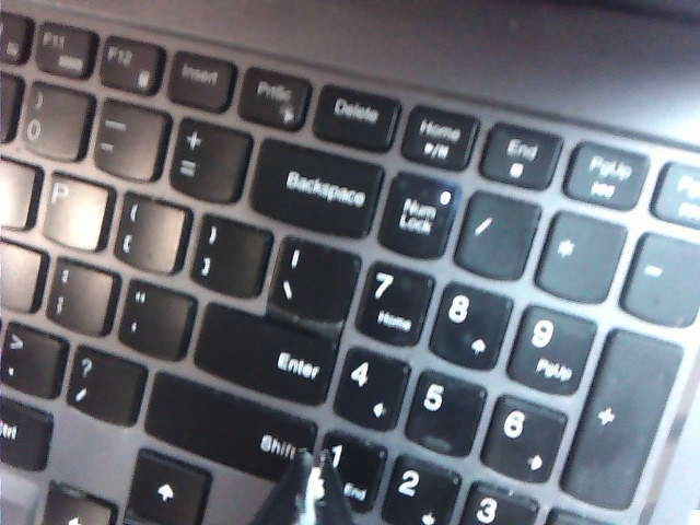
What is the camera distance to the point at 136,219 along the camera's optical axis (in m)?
0.111

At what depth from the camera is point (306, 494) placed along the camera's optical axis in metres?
0.088

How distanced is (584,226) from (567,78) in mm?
27

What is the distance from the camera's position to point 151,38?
108mm

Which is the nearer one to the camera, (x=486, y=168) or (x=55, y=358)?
(x=486, y=168)

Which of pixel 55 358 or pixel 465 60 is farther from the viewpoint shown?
pixel 55 358

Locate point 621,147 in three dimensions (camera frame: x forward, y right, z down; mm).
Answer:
(92, 49, -21)

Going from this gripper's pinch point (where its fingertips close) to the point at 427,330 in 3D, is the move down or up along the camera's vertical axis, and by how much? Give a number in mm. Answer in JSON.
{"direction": "up", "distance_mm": 23}

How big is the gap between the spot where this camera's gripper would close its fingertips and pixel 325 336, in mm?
23

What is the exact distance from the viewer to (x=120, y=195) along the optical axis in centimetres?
11.2

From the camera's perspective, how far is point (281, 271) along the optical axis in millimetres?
106

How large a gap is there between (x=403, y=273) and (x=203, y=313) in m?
0.045

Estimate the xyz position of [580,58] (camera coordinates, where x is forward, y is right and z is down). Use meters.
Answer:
(0.090, 0.040, -0.037)

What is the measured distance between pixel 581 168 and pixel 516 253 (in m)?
0.019

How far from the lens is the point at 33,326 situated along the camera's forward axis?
0.119 metres

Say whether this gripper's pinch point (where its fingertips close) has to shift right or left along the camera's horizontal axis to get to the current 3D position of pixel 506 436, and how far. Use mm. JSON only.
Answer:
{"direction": "right", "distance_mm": 39}

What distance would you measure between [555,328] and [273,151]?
0.218ft

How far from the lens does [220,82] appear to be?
10.5cm

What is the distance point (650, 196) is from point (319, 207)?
0.063 meters

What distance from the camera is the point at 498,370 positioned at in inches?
3.91

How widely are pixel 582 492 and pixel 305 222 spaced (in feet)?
0.251

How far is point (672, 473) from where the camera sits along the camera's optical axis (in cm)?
9.4

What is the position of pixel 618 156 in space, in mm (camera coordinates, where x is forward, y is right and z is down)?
(91, 48, -19)

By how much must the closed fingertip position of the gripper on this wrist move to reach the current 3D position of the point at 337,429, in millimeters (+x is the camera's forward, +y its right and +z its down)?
(11, 5, -1)
